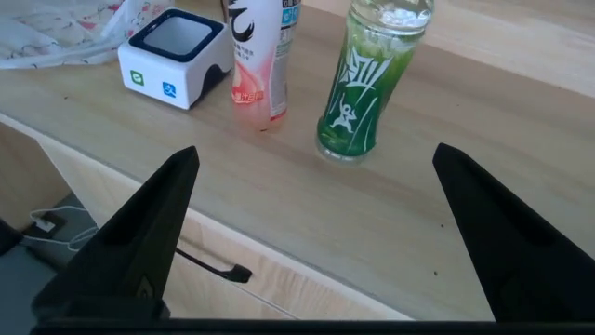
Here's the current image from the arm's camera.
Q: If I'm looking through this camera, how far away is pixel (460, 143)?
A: 395 mm.
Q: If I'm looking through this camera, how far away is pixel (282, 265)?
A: 288 mm.
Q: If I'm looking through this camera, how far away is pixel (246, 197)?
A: 311 mm.
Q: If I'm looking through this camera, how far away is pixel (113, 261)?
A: 70 mm.
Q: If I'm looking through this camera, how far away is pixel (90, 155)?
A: 326 mm.
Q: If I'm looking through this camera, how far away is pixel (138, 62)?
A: 353 mm.
